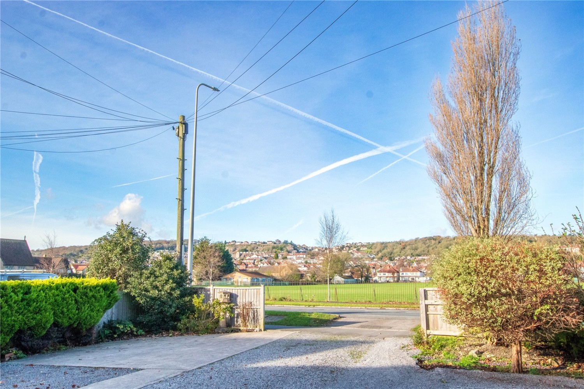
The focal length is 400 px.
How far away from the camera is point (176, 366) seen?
843cm

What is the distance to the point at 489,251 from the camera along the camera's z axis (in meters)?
7.93

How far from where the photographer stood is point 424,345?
1037cm

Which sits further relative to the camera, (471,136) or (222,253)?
(222,253)

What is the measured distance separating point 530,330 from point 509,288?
2.92ft

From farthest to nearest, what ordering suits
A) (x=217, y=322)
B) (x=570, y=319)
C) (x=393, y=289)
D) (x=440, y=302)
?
1. (x=393, y=289)
2. (x=217, y=322)
3. (x=440, y=302)
4. (x=570, y=319)

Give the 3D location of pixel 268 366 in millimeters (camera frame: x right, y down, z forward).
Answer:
(-492, 3606, 8305)

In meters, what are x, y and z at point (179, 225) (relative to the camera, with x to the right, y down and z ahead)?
(-4.48, 1.23, 15.84)

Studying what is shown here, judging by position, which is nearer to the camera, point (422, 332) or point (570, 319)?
point (570, 319)

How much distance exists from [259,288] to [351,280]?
55.5m

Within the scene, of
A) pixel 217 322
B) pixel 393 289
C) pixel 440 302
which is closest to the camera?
pixel 440 302

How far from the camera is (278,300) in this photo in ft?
108

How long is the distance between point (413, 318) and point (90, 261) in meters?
14.1

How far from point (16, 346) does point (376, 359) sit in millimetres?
8991

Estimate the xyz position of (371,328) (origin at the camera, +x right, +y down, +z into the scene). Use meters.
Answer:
(3.02, 5.11, 15.16)

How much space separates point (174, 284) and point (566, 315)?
1155 cm

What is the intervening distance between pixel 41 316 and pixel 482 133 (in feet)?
51.7

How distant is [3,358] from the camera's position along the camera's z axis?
380 inches

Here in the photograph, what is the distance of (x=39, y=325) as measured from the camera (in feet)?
33.8

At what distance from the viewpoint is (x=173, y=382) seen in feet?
23.4

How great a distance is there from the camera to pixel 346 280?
224 ft

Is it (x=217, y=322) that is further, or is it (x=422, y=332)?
(x=217, y=322)

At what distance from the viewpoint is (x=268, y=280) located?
6100cm
